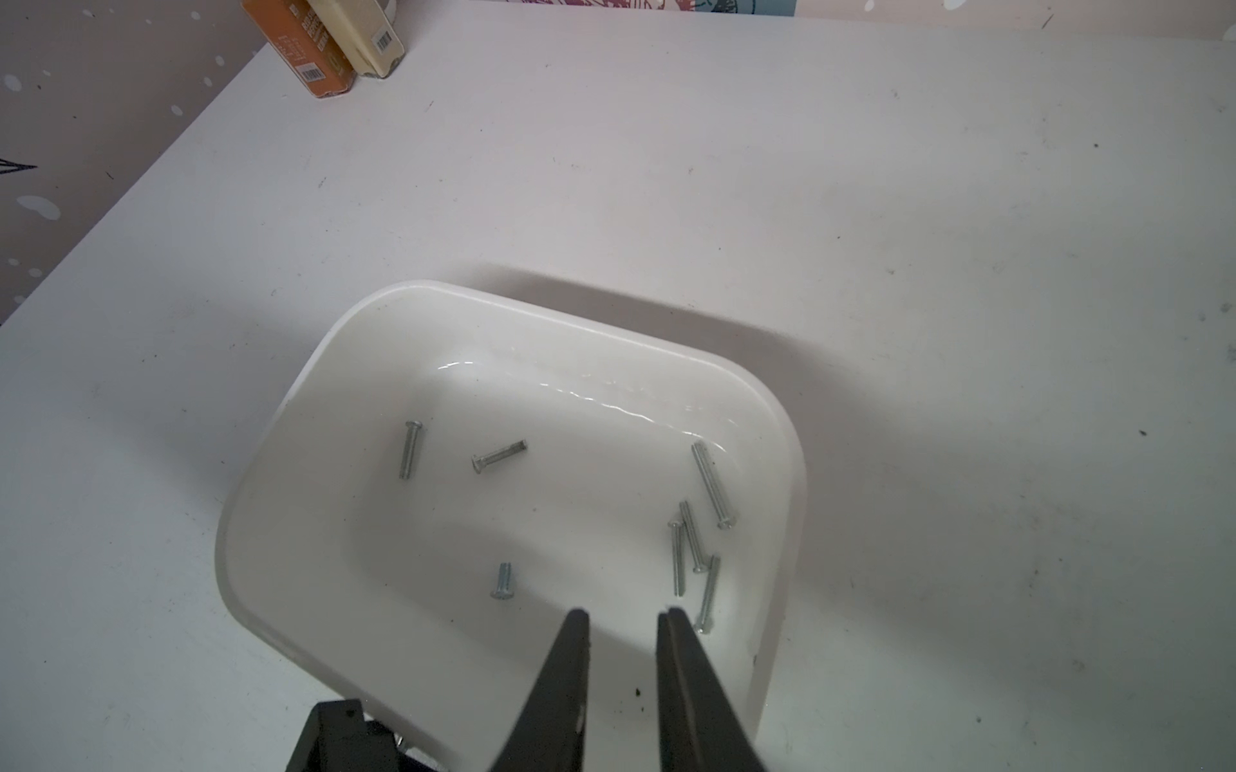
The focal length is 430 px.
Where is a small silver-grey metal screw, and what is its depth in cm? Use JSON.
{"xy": [508, 451], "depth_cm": 25.5}
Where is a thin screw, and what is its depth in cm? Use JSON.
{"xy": [684, 505], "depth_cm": 22.8}
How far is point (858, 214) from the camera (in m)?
0.285
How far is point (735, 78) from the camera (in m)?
0.354
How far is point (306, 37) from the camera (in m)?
0.394
